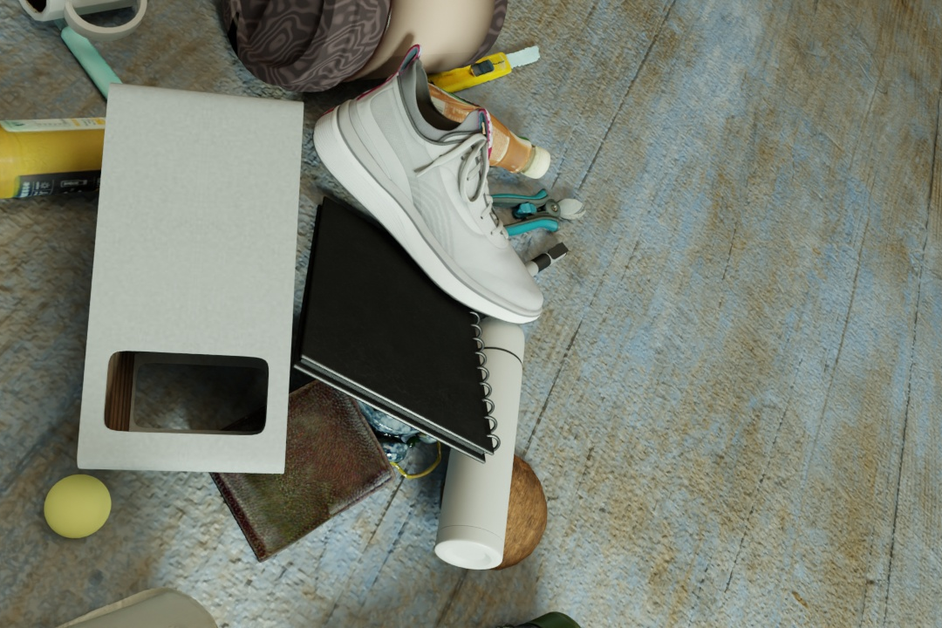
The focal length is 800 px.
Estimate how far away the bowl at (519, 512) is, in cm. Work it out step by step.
Edges: (519, 457), (497, 569)
Actual size across the line of sight ≈ 9.9 cm
Size in pixels = sqrt((519 - 497)^2 + (569 - 457)^2) = 114 px
Depth = focal length * actual size / size in pixels = 800 * 9.9 / 114 = 69.5 cm
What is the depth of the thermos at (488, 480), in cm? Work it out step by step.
Edges: (502, 321), (464, 568)
Actual size across the line of sight ≈ 21.1 cm
Size in pixels = sqrt((502 - 464)^2 + (568 - 321)^2) = 250 px
Depth = focal length * actual size / size in pixels = 800 * 21.1 / 250 = 67.5 cm
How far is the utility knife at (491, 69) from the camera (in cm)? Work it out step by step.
Edges: (433, 84), (539, 48)
Actual size across the line of sight ≈ 12.3 cm
Size in pixels = sqrt((539 - 433)^2 + (84 - 48)^2) = 112 px
Depth = focal length * actual size / size in pixels = 800 * 12.3 / 112 = 87.9 cm
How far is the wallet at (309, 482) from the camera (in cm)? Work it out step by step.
Edges: (228, 508), (367, 422)
Actual size across the line of sight ≈ 12.1 cm
Size in pixels = sqrt((367 - 228)^2 + (508 - 422)^2) = 163 px
Depth = focal length * actual size / size in pixels = 800 * 12.1 / 163 = 59.4 cm
